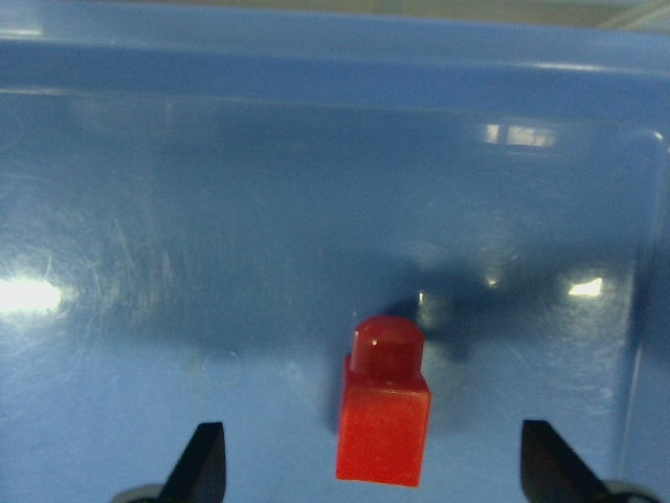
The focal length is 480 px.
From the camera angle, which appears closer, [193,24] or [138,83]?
[193,24]

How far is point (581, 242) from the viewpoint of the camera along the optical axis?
21.3cm

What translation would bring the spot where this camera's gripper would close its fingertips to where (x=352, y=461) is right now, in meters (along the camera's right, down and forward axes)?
(-0.007, 0.018, 0.016)

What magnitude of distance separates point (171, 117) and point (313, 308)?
0.103 meters

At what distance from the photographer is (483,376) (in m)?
0.223

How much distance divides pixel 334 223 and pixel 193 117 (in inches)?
2.98

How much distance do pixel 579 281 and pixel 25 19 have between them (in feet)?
0.801

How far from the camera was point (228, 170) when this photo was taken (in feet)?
0.692

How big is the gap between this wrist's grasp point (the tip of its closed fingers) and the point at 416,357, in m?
0.033

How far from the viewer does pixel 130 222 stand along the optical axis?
0.213m

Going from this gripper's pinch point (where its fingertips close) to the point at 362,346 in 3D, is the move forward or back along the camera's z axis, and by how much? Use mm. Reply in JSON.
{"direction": "forward", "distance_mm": 25}

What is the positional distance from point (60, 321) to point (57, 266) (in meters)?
0.025

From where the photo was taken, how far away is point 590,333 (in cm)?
21.7

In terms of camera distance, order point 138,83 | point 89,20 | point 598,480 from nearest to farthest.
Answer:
point 598,480
point 89,20
point 138,83

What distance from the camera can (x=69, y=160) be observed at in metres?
0.210

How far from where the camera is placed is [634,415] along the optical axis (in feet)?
0.691

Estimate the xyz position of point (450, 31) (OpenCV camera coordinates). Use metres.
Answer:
(0.041, -0.082, 0.180)

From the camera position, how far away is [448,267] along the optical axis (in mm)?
216

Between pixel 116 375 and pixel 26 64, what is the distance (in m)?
0.136

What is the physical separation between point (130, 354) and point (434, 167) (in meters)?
0.160

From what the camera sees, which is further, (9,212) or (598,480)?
(9,212)

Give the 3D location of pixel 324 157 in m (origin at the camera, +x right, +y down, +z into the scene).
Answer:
(-0.007, -0.041, 0.210)

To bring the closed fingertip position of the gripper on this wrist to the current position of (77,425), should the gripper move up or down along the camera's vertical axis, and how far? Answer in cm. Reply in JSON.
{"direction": "down", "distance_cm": 2.3}

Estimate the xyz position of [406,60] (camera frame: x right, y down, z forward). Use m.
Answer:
(0.026, -0.074, 0.188)

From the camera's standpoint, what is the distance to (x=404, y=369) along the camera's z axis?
18.2 centimetres

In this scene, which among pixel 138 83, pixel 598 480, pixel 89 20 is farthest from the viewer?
pixel 138 83
